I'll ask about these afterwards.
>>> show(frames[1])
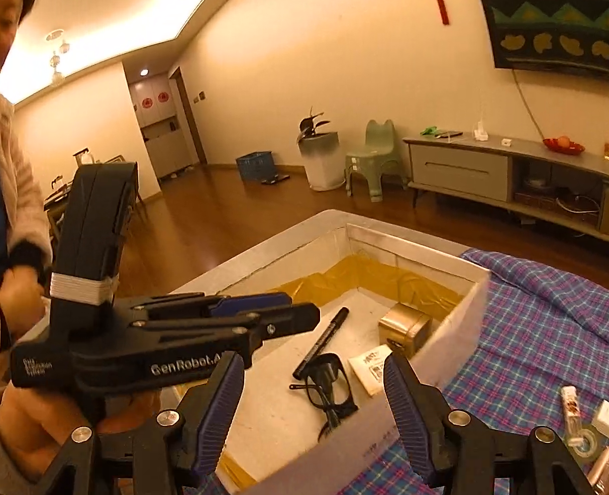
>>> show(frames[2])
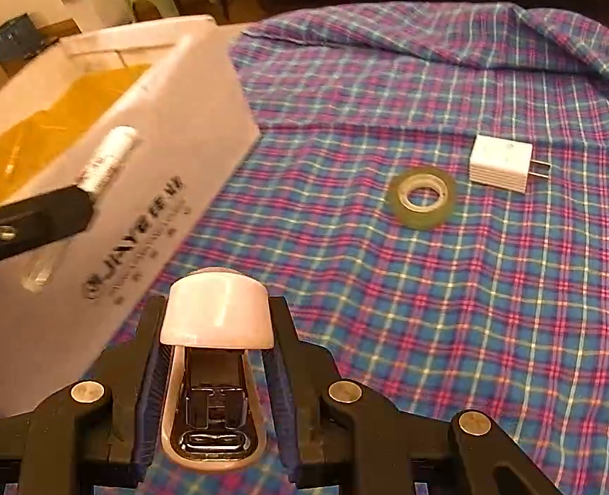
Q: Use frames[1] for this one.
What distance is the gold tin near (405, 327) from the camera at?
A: Approx. 33.5 cm
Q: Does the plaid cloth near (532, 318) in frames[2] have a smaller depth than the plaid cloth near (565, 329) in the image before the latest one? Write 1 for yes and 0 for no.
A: 1
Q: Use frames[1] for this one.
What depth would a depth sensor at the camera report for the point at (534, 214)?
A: Approx. 115.5 cm
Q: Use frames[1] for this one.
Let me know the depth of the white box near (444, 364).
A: Approx. 25.7 cm
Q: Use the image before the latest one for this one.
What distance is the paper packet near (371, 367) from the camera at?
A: Approx. 31.8 cm
